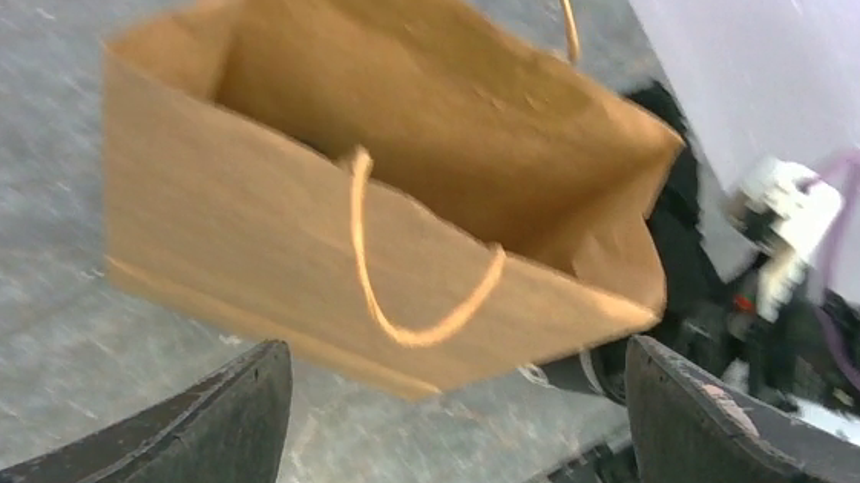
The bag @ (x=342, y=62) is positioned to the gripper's left.
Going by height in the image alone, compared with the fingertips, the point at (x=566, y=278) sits higher.
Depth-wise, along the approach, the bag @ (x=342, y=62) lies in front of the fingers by 0.24m.
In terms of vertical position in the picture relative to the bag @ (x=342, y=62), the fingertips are further down.
